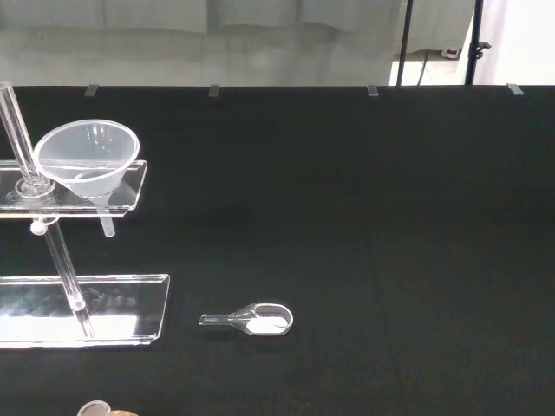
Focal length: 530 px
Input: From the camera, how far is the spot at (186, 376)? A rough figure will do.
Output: 56 centimeters, roughly.
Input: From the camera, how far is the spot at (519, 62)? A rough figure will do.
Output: 136 centimeters, roughly.
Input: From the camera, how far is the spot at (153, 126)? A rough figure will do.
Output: 93 centimeters, roughly.
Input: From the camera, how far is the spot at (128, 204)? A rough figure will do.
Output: 48 centimeters, roughly.
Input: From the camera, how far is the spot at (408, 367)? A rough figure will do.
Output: 57 centimeters, roughly.
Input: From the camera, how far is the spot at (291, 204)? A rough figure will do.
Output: 78 centimeters, roughly.
